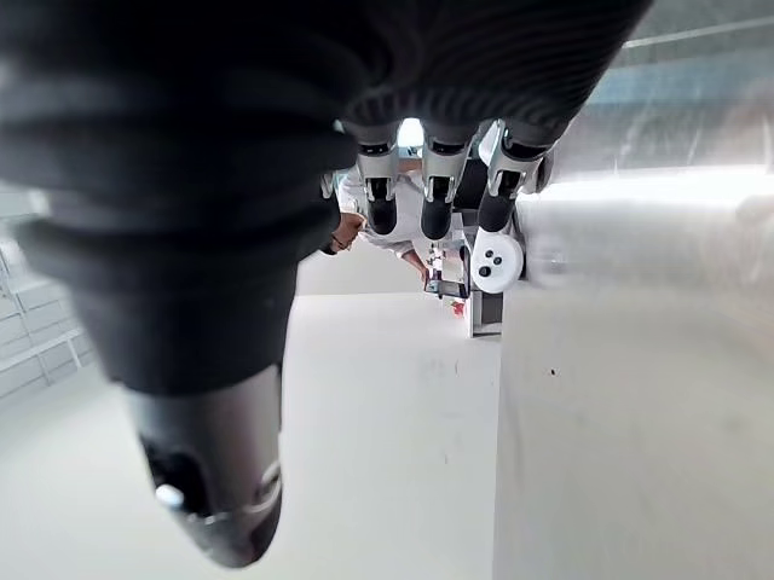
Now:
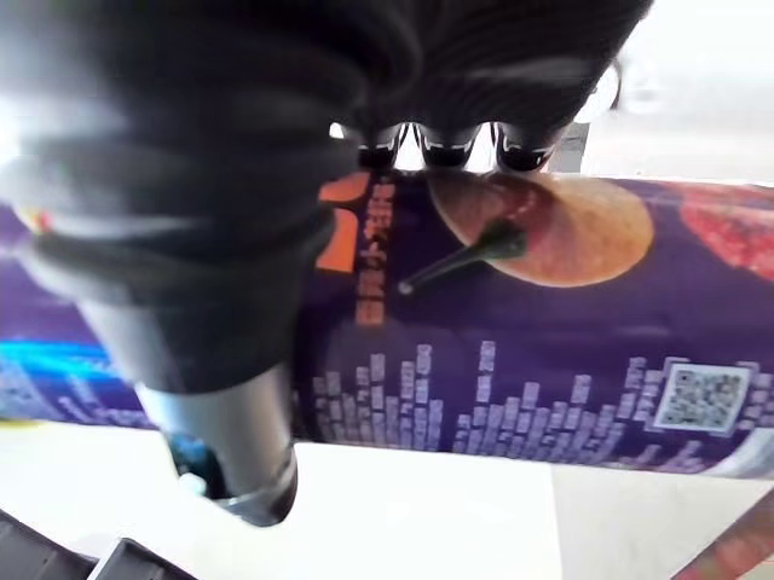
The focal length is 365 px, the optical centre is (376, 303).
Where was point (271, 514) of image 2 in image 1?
on the gripper
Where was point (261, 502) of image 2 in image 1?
on the gripper
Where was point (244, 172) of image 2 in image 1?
on the gripper
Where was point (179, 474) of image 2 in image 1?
on the gripper
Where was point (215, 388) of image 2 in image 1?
on the gripper
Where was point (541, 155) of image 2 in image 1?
on the gripper
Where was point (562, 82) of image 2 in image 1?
on the gripper
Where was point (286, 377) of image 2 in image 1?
on the gripper
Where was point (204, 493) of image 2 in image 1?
on the gripper
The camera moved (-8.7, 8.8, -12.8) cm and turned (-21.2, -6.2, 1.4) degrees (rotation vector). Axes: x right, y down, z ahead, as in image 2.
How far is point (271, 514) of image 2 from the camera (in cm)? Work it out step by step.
Same point in image 1: it moves with the camera, so can't triangulate
Depth ≈ 8.1 cm
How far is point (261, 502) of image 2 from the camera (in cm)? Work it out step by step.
Same point in image 1: it moves with the camera, so can't triangulate
Depth ≈ 7.7 cm
